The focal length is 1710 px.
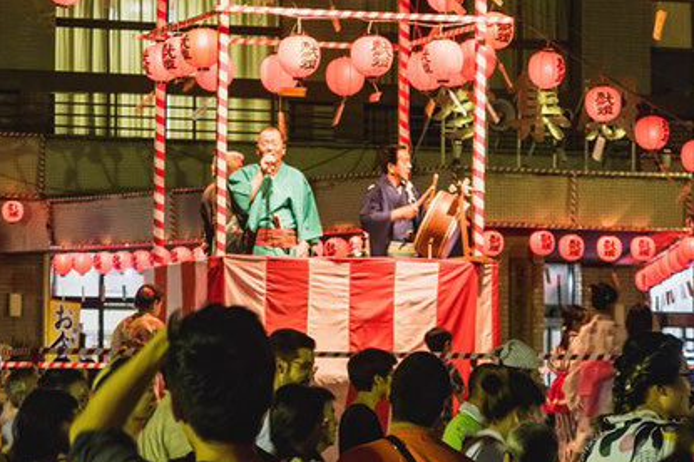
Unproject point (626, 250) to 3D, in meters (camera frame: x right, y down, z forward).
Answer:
(4.46, 0.31, 27.55)

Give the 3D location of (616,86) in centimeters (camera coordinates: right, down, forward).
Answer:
(434, -233, 2773)

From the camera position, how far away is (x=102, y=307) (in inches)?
1132

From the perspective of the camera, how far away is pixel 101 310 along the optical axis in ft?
94.4

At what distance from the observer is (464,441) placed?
29.0 ft

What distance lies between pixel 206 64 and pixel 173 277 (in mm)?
3143

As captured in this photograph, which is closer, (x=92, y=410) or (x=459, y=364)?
(x=92, y=410)

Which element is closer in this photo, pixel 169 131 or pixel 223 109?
pixel 223 109

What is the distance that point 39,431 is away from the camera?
6337mm

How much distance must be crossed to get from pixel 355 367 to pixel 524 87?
16758mm

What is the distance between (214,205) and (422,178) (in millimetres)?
8544

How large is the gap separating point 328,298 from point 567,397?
2570 mm

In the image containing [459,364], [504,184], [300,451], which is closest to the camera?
[300,451]

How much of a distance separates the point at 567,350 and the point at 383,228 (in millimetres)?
2263

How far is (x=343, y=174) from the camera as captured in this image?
26.5 meters

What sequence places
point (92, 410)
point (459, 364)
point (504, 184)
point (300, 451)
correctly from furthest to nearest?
point (504, 184) > point (459, 364) > point (300, 451) > point (92, 410)

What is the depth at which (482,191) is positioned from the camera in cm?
1705

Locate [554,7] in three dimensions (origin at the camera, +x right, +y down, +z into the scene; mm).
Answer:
(3757, -4047, 31101)

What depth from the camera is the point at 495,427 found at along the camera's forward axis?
8.34 meters

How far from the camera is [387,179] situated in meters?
17.6

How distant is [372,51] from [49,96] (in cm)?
1064

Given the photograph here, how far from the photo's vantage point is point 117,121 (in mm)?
29007

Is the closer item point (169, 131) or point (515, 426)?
point (515, 426)
